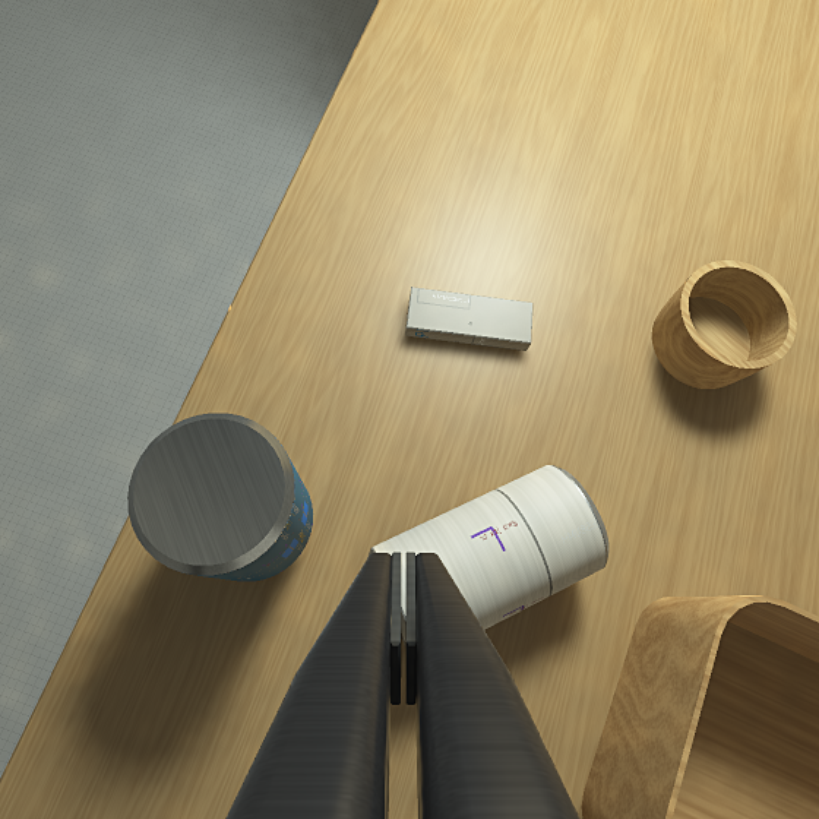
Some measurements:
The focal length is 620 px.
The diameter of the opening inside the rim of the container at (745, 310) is 6.5 centimeters.
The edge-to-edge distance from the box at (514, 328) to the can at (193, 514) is 11.9 centimeters.
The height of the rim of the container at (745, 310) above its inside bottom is 3.9 centimeters.
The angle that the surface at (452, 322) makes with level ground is 0 degrees.
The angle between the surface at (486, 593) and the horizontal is 26 degrees.
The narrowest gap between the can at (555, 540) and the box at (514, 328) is 8.9 centimeters.
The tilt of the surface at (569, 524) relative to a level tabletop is 4 degrees.
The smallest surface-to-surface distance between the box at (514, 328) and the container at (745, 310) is 8.7 centimeters.
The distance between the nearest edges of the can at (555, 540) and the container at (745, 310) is 12.0 centimeters.
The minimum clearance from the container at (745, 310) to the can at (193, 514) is 25.3 centimeters.
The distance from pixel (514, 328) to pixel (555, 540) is 15.3 centimeters.
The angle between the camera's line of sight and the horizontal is 73 degrees.
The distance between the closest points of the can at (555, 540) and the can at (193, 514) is 3.8 centimeters.
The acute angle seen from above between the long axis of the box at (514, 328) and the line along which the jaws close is 6 degrees.
